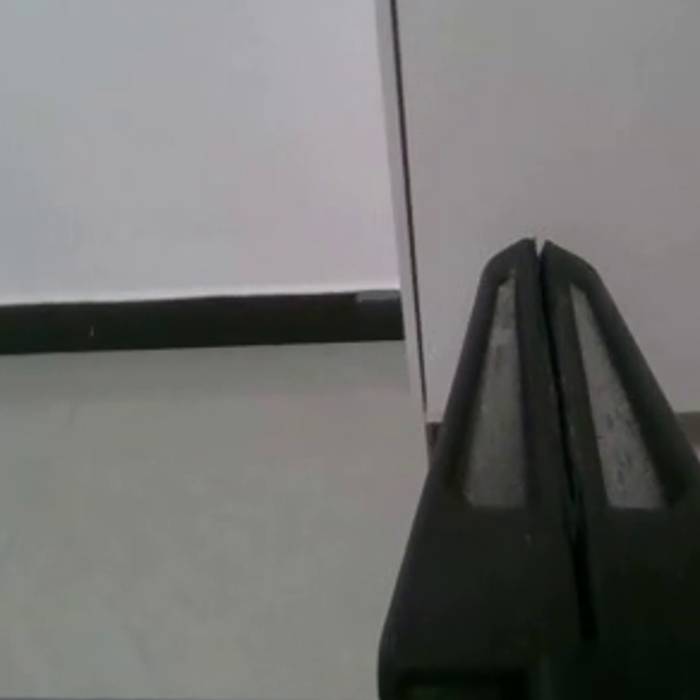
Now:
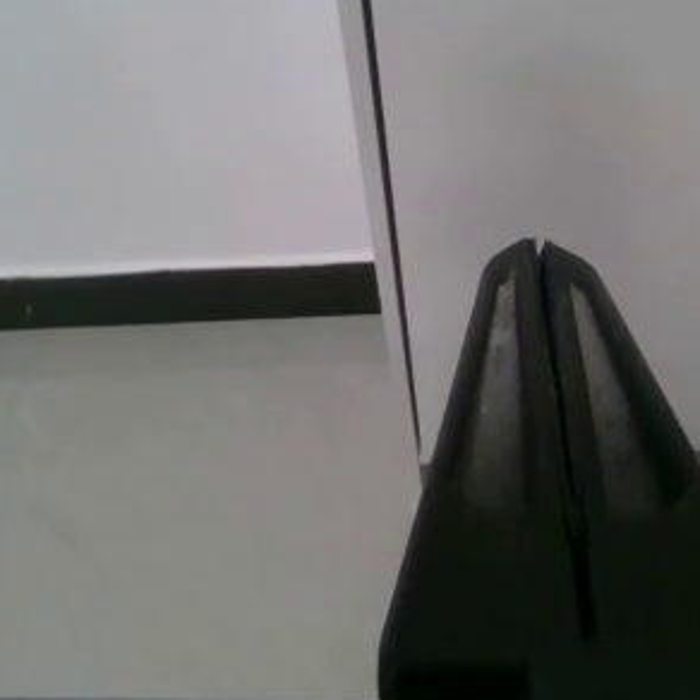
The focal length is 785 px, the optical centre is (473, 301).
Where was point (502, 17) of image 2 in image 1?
[490, 43]
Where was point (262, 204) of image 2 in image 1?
[299, 239]
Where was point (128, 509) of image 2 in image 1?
[175, 489]
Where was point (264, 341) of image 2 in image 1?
[293, 359]
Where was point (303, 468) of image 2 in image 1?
[325, 457]
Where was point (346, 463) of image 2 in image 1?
[362, 453]
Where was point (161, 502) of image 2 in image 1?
[204, 483]
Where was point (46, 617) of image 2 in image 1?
[104, 573]
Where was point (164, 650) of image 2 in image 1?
[205, 598]
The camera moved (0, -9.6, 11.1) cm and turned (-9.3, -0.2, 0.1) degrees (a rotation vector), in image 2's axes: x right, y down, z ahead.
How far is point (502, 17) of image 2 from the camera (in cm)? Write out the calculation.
Same point in image 1: (490, 43)
Lens distortion: small
Corrected for the turn = (490, 43) rotated by (9.3, 0.2, -0.1) degrees = (493, -108)
Disparity in y = -108 - 17 = -125 px
Pixels from centre = -108 - 301 = -409 px
Depth = (focal length × move down - pixels from centre × move ahead) / disparity = (785 × (-9.6) - (-409) × 11.1) / (-125) = (-7536 - (-4539.9)) / (-125) = -2996.1 / (-125) = 24.0 cm
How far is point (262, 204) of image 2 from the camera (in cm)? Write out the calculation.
Same point in image 1: (299, 239)
Lens distortion: small
Corrected for the turn = (299, 239) rotated by (9.3, 0.2, -0.1) degrees = (297, 108)
Disparity in y = 108 - 204 = -96 px
Pixels from centre = 108 - 301 = -193 px
Depth = (focal length × move down - pixels from centre × move ahead) / disparity = (785 × (-9.6) - (-193) × 11.1) / (-96) = (-7536 - (-2142.3)) / (-96) = -5393.7 / (-96) = 56.2 cm
